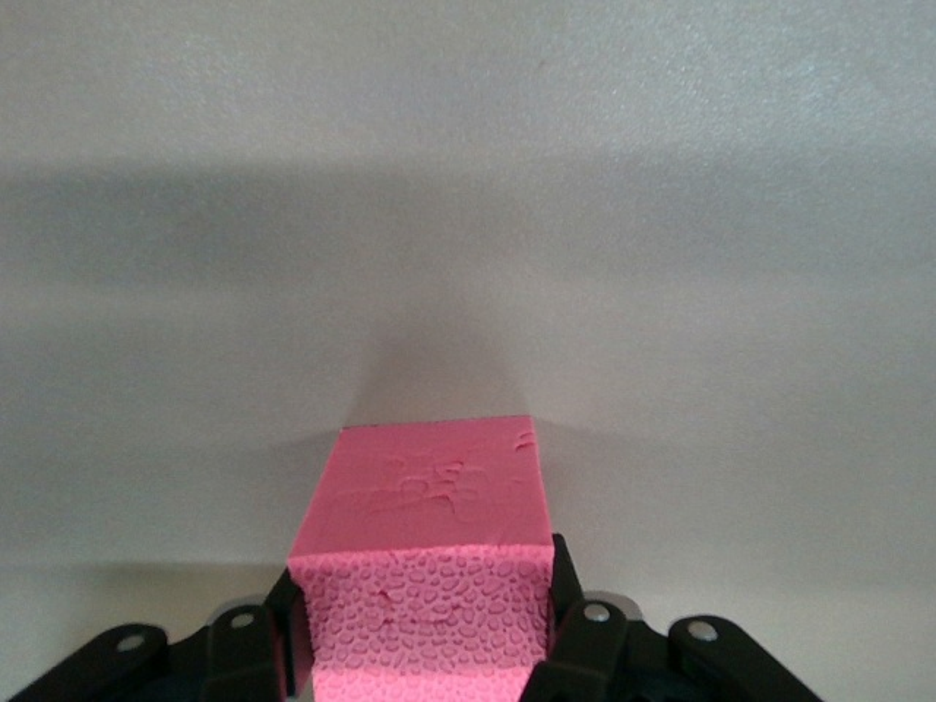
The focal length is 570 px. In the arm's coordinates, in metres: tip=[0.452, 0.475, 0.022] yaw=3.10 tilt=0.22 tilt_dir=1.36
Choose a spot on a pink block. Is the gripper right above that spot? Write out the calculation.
Pink block: at (420, 559)
Spot straight below the gripper: (434, 559)
Gap right in the picture ≈ 0.001 m
Gap up in the picture ≈ 0.028 m
Picture right, in the arm's axes = (cos(yaw), sin(yaw)) = (cos(3.10), sin(3.10)) = (-0.999, 0.042)
Picture up, in the arm's axes = (-sin(yaw), cos(yaw)) = (-0.042, -0.999)
Move = gap right × picture right + gap up × picture up = 0.001 × (-0.999, 0.042) + 0.028 × (-0.042, -0.999) = (-0.002, -0.028) m
Goal = tip + move = (0.452, 0.475) + (-0.002, -0.028) = (0.450, 0.447) m
Distance to move = √((-0.002)² + (-0.028)²) = 0.028 m
Lined up (within 0.02 m)? 0.028 ≥ 0.02, so no
